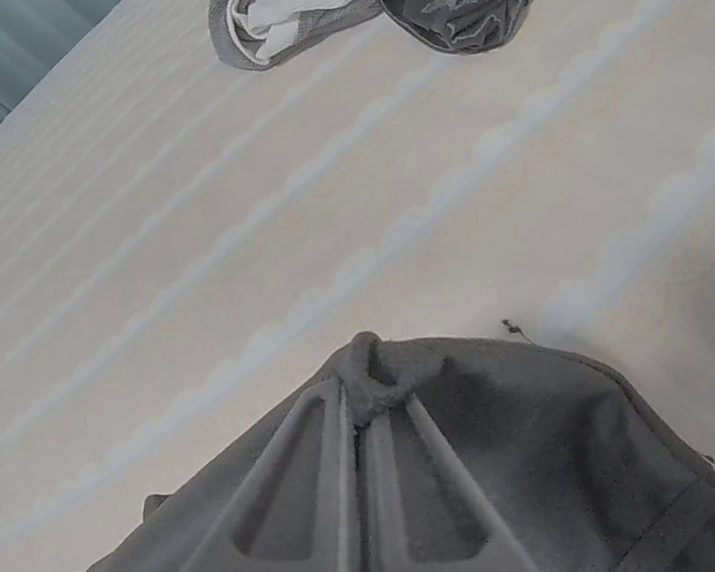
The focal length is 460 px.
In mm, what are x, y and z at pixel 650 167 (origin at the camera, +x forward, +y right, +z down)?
(160, 117, -40)

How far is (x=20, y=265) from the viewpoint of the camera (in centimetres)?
43.5

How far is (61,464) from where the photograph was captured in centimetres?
26.9

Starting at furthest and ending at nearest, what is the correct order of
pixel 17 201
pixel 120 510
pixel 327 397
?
pixel 17 201
pixel 120 510
pixel 327 397

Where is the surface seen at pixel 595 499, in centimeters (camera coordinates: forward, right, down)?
(12.5, 6.7, 6.5)

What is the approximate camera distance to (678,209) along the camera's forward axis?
5.90 inches

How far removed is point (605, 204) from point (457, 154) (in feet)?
0.246

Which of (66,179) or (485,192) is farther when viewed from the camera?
(66,179)

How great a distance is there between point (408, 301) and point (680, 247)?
108mm

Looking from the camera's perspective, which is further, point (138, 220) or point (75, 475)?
point (138, 220)

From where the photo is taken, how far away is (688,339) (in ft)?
0.447

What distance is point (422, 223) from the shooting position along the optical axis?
0.208 meters

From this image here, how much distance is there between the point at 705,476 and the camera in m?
0.111

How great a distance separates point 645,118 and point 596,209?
0.158 feet

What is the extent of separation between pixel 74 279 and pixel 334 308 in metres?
0.266

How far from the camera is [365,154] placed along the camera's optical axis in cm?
24.3

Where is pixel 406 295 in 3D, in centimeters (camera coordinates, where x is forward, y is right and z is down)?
(19.8, 2.1, 0.4)

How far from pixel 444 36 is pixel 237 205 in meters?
0.164

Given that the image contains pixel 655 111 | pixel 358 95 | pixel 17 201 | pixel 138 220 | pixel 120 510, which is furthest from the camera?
pixel 17 201

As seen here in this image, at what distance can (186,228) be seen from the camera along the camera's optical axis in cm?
30.3

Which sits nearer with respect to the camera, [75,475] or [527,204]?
[527,204]

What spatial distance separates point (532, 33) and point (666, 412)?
19.5cm

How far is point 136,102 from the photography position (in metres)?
0.464
